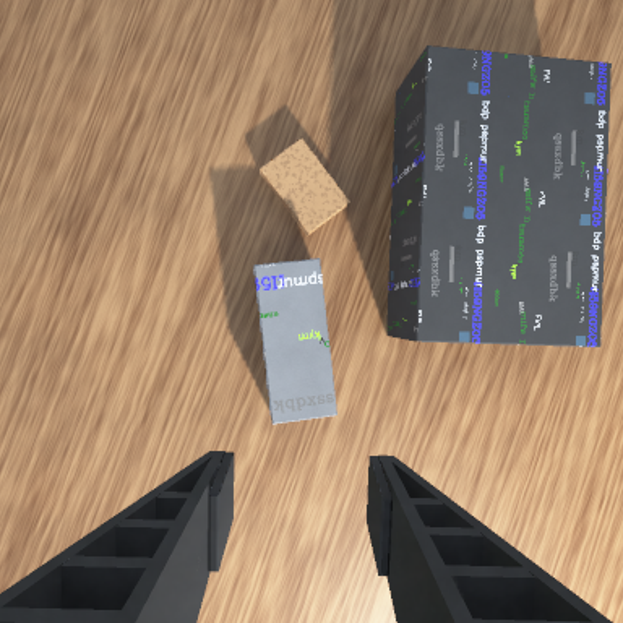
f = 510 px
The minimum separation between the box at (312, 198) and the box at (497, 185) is 3.0 cm.
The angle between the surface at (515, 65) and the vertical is 90°.
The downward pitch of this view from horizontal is 83°.
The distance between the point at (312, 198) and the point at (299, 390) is 11.9 cm.
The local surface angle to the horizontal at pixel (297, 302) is 0°.
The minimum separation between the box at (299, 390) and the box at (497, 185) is 4.3 cm.
